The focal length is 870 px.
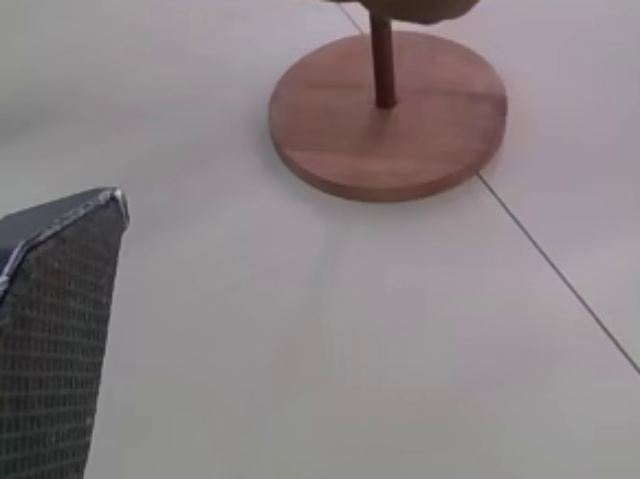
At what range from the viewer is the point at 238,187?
49.6cm

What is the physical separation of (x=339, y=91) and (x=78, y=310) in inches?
17.81

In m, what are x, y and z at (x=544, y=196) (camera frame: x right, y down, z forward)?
(0.121, -0.024, 0.472)

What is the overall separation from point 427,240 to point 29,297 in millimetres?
394

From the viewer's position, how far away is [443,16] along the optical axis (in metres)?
0.37

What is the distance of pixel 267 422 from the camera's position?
0.40 meters

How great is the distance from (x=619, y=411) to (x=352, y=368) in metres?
0.12

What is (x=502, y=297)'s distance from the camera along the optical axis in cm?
43.1

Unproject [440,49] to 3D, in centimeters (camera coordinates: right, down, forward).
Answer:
(7.7, -12.1, 54.6)

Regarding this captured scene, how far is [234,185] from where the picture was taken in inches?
19.58

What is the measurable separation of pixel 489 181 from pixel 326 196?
0.09 m

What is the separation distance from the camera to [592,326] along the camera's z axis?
1.360 ft

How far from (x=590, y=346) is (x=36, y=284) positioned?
14.50 inches

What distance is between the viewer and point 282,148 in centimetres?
50.0

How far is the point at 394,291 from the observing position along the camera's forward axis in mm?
439

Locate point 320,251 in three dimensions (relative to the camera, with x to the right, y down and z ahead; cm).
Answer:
(0.0, 0.6, 45.9)

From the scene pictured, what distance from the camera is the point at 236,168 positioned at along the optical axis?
50.7 cm

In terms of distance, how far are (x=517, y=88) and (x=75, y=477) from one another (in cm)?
48.1
